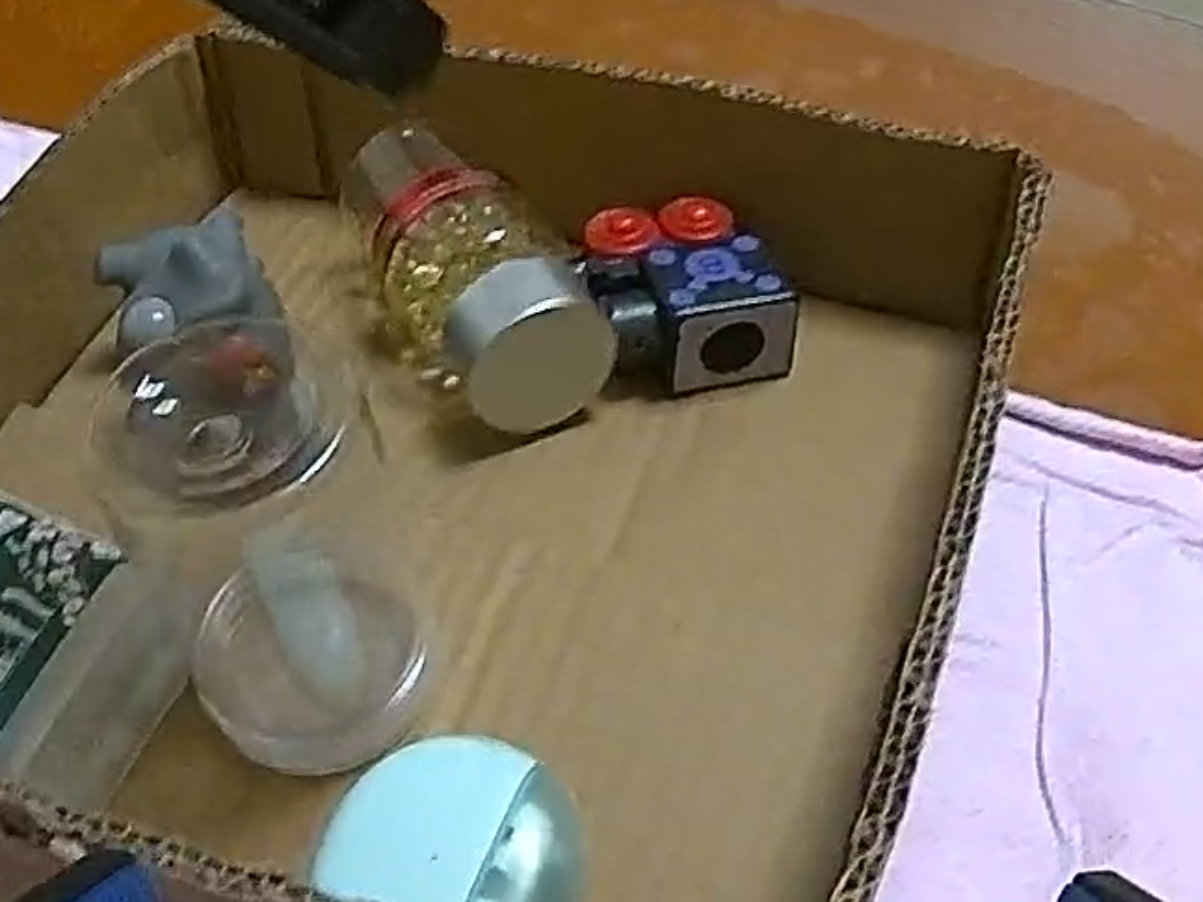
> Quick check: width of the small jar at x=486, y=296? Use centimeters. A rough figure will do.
about 5 centimeters
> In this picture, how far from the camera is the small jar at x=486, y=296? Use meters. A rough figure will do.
about 0.32 meters
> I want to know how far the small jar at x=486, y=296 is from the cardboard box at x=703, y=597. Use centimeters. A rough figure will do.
about 9 centimeters
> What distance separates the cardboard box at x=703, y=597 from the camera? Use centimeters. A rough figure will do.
about 31 centimeters
